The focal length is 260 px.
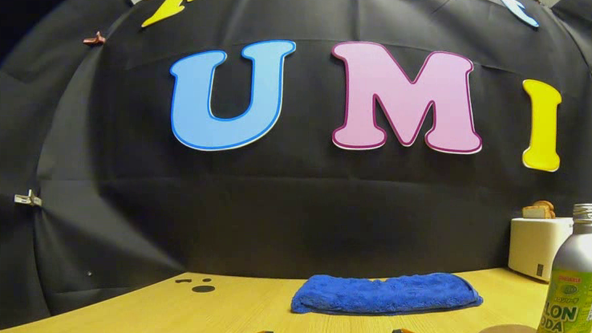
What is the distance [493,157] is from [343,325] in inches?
21.24

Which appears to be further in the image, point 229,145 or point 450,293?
point 229,145

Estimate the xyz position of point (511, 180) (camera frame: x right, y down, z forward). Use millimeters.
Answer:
(523, 6, 470)

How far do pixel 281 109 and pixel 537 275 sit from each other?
2.394ft

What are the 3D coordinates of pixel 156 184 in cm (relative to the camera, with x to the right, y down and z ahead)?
(-37.6, 3.3, 62.0)

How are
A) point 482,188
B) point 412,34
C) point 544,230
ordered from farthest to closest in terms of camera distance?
1. point 412,34
2. point 482,188
3. point 544,230

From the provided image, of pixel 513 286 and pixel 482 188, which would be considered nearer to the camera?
pixel 513 286

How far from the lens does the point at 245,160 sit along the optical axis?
1.922 ft

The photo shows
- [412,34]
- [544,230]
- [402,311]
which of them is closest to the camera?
[402,311]

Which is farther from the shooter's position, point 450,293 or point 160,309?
point 160,309

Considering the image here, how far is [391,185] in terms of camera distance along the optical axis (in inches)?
20.83

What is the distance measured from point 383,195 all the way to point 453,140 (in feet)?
0.720

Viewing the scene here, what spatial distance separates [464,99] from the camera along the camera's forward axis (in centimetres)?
50.1

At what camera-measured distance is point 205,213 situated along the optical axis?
601 millimetres

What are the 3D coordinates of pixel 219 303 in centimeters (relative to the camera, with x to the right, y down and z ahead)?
(-15.7, 28.2, 40.6)

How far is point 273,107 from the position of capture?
1.905 feet

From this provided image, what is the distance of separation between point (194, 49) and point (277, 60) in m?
0.269

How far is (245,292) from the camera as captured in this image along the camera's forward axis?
0.478 m

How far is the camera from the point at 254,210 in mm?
580

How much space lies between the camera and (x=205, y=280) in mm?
581

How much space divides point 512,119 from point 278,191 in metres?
0.630

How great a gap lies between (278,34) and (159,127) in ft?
1.359

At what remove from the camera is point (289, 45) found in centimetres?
60.0
